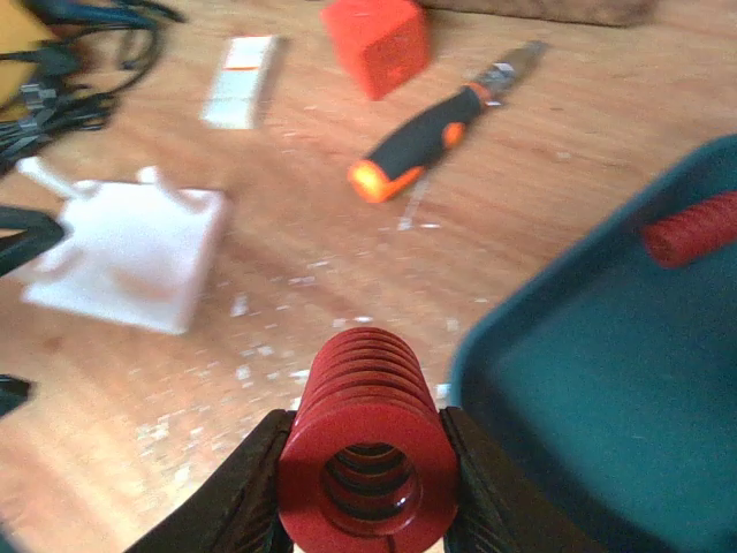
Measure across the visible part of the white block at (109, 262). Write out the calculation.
Physical size ≈ 12.4 cm
Edge pixels: (97, 318), (126, 183)
Size in the image = √((126 - 97)² + (318 - 183)²) = 138 px
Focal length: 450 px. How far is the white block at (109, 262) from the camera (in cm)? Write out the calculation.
Depth = focal length · physical size / size in the image = 450 · 12.4 / 138 = 40.4 cm
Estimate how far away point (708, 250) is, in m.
0.27
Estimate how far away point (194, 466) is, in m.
0.31
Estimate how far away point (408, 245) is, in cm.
33.2
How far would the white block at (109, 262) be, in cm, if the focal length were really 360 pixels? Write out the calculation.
Depth = focal length · physical size / size in the image = 360 · 12.4 / 138 = 32.3 cm
